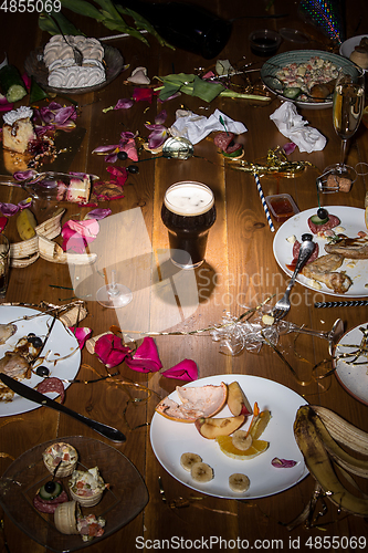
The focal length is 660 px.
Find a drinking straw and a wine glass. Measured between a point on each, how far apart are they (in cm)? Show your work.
Drinking straw: pixel (263, 201), depth ≈ 129.9 cm
Wine glass: pixel (347, 114), depth ≈ 127.0 cm
Difference in the image plane ≈ 22.9 cm
Depth difference = 129.9 - 127.0 = 2.9 cm
Distance = sqrt(difference in the image plane^2 + depth difference^2) = sqrt(22.9^2 + 2.9^2) = 23.1 cm
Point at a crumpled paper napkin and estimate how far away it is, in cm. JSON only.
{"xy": [202, 125], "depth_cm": 144.1}
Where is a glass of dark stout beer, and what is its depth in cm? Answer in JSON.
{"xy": [188, 221], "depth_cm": 111.3}
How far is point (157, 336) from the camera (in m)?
1.113
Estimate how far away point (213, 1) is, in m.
1.859
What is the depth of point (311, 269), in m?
1.158
